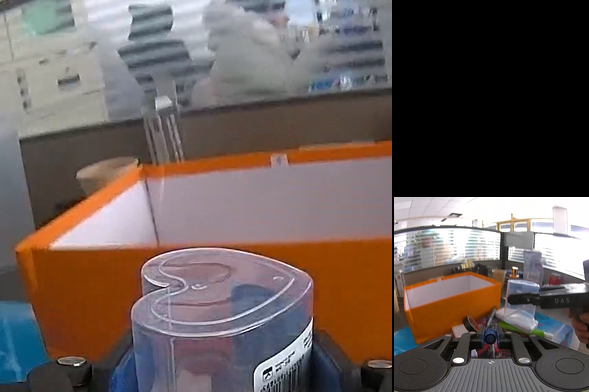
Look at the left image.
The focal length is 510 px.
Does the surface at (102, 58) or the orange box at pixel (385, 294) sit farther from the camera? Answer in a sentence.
Of the surface at (102, 58) and the orange box at pixel (385, 294), the one with the larger depth is the surface at (102, 58).
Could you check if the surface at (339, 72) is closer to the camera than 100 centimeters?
yep
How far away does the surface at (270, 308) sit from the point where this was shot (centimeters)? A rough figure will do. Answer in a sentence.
Seen from the camera, the surface at (270, 308) lies at a depth of 11 centimeters.
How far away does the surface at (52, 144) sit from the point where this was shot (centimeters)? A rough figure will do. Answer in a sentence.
The surface at (52, 144) lies at roughly 75 centimeters from the camera.
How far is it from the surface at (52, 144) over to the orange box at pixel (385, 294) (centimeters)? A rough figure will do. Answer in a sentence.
The actual distance between the surface at (52, 144) and the orange box at pixel (385, 294) is close to 60 centimeters.
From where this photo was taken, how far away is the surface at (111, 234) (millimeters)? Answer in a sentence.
The distance from the camera to the surface at (111, 234) is 462 millimeters.
